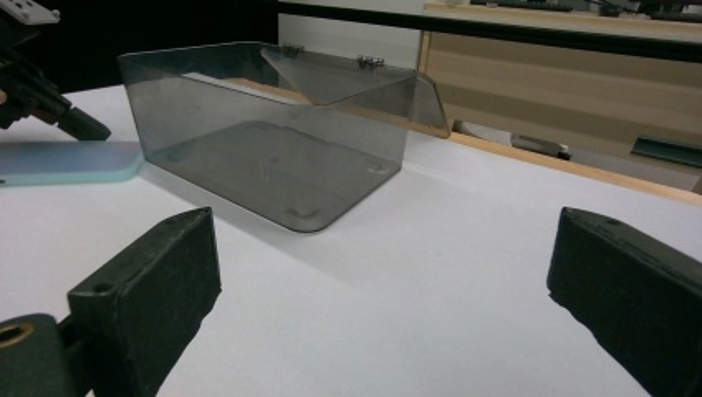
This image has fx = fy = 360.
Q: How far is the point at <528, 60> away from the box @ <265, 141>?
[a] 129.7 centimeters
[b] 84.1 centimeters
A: [a] 129.7 centimeters
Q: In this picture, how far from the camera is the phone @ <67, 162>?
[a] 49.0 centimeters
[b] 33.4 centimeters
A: [b] 33.4 centimeters
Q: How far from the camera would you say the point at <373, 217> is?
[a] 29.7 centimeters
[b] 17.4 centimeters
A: [a] 29.7 centimeters
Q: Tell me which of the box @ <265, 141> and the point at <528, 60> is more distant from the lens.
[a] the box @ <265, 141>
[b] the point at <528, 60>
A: [b] the point at <528, 60>
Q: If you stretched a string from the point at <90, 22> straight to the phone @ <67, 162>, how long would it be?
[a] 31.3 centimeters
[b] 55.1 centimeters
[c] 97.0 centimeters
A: [c] 97.0 centimeters
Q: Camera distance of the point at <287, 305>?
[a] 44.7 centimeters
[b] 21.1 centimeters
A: [b] 21.1 centimeters
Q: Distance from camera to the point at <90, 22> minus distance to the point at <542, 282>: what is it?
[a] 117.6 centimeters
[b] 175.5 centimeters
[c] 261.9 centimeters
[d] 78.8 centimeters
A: [d] 78.8 centimeters
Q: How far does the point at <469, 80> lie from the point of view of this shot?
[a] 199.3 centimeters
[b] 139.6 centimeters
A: [b] 139.6 centimeters
